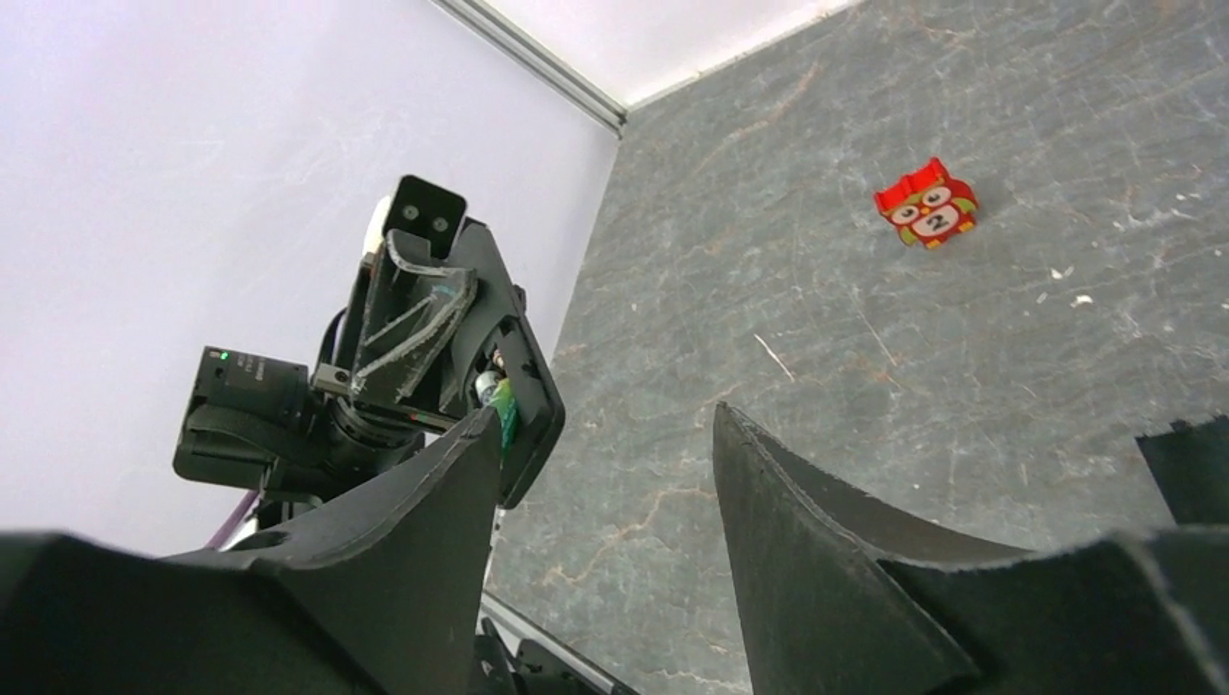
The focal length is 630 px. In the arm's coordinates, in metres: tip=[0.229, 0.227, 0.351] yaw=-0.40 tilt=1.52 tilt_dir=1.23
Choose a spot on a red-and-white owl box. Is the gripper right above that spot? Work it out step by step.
Red-and-white owl box: at (928, 204)
Going straight down, the gripper lands at: (1086, 617)
Gap right in the image ~ 0.019 m, after correcting for the viewing angle (in raw pixels, the point is left of the landing spot)
Gap up in the image ~ 0.263 m
Image right, in the arm's axes = (cos(yaw), sin(yaw)) = (cos(-0.40), sin(-0.40)) = (0.921, -0.389)
Image up, in the arm's axes = (-sin(yaw), cos(yaw)) = (0.389, 0.921)
Move = gap right * image right + gap up * image up = 0.019 * (0.921, -0.389) + 0.263 * (0.389, 0.921) = (0.120, 0.235) m
Target = tip + move = (0.229, 0.227) + (0.120, 0.235) = (0.349, 0.462) m
Distance to move = sqrt(0.120**2 + 0.235**2) = 0.264 m
Lined up (within 0.02 m)? 0.264 >= 0.02, so no
